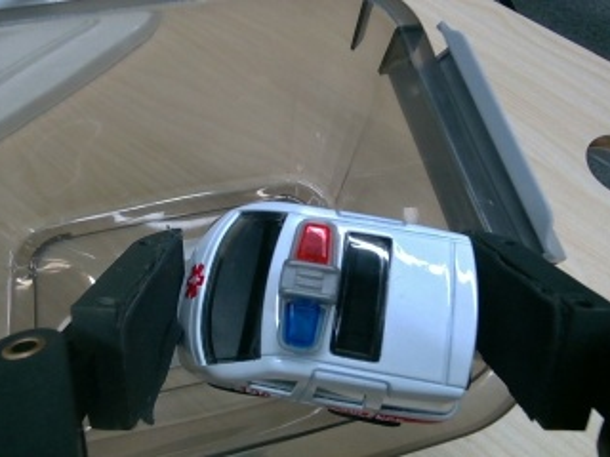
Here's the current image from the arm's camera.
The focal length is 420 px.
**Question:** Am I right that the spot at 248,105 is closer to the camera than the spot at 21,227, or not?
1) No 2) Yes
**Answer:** 1

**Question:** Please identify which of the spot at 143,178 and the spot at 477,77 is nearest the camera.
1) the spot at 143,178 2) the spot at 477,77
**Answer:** 2

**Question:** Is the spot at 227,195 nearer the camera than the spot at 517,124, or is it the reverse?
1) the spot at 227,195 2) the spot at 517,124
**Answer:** 1

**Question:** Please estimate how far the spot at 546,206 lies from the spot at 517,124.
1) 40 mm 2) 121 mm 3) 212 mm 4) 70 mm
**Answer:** 3

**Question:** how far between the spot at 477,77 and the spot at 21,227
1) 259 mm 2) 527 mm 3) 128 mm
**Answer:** 1

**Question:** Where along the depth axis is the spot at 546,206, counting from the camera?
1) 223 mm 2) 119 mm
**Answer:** 2

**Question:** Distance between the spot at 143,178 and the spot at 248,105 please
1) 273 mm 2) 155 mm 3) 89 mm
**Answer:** 3

